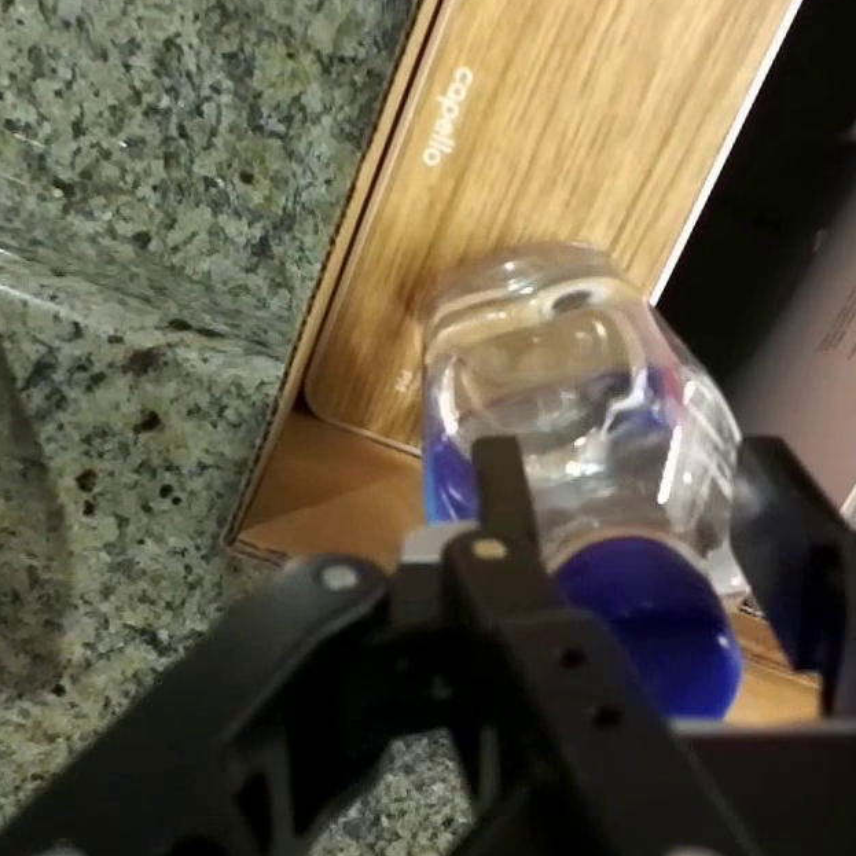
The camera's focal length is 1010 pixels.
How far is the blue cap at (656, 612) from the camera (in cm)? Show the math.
True size ~ 3.2 cm
Endpoints: (598, 542), (731, 701)
Size in pixels = sqrt((731 - 598)**2 + (701 - 542)**2) = 207 px
Depth = focal length * true size / size in pixels = 1010 * 3.2 / 207 = 15.6 cm
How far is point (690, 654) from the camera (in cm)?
15.8
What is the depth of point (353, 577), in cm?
12.0
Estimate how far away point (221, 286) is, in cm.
48.3
